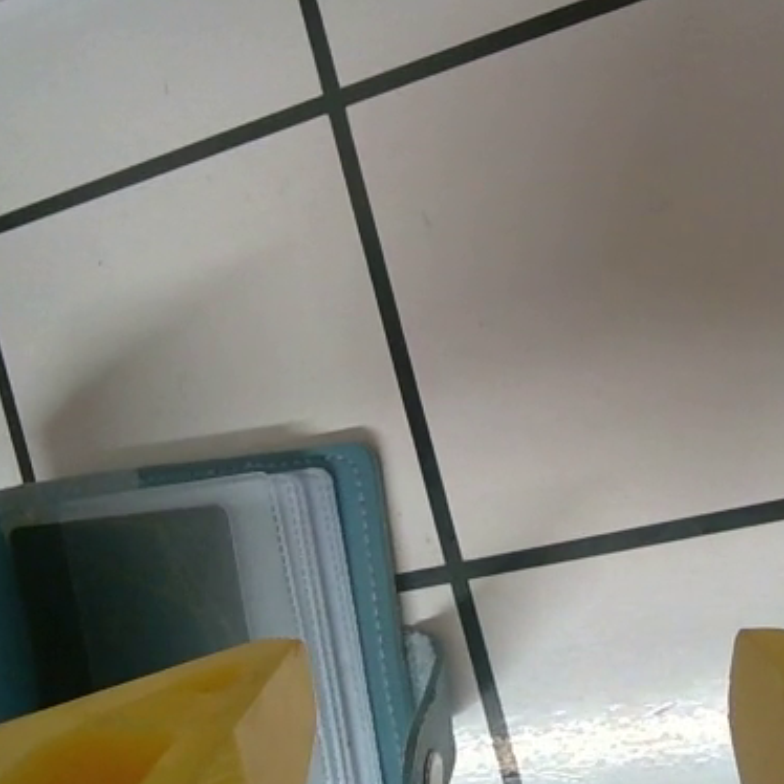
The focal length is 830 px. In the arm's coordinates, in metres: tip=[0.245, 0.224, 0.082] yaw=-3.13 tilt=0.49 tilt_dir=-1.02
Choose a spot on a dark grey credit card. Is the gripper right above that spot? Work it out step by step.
Dark grey credit card: at (145, 588)
Where the gripper would land: (613, 533)
Offset right in the picture ≈ -0.104 m
Offset up in the picture ≈ -0.016 m
Picture right, in the arm's axes = (cos(yaw), sin(yaw)) = (cos(-3.13), sin(-3.13)) = (-1.000, -0.012)
Picture up, in the arm's axes = (-sin(yaw), cos(yaw)) = (0.012, -1.000)
Move = offset right * picture right + offset up * picture up = -0.104 * (-1.000, -0.012) + (-0.016) * (0.012, -1.000) = (0.104, 0.017) m
Goal = tip + move = (0.245, 0.224) + (0.104, 0.017) = (0.349, 0.241) m
Distance to move = sqrt(0.104^2 + 0.017^2) = 0.105 m
Lined up (within 0.02 m)? 0.105 >= 0.02, so no
